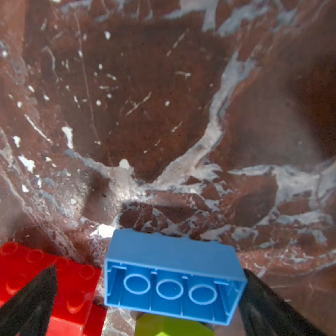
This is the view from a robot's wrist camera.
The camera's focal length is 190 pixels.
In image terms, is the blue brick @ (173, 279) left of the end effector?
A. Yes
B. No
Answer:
B
